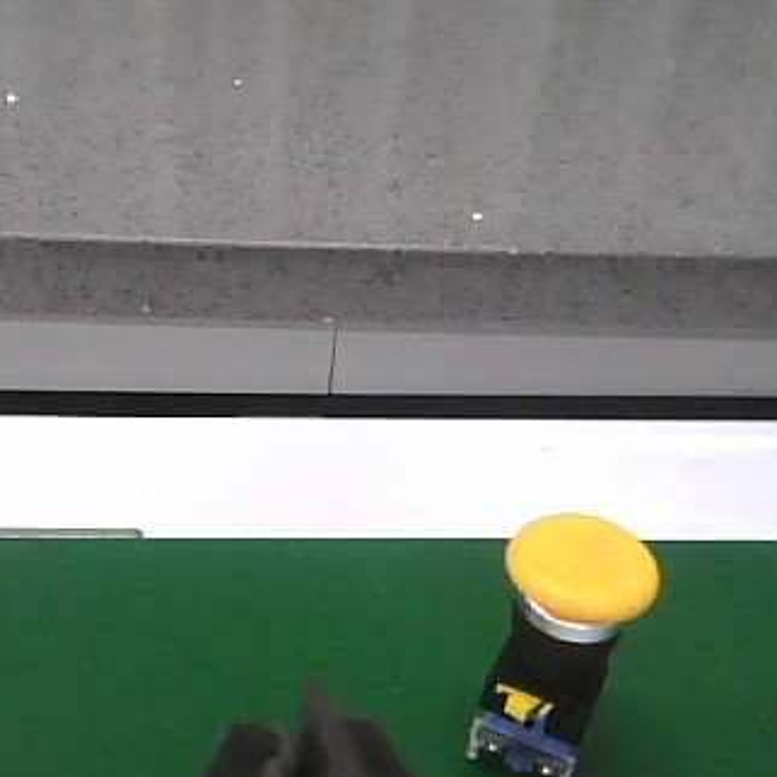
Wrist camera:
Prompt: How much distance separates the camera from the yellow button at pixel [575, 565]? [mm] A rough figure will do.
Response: In this image, the depth of the yellow button at pixel [575, 565] is roughly 308 millimetres.

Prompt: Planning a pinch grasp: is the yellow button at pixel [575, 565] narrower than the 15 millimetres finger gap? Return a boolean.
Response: false

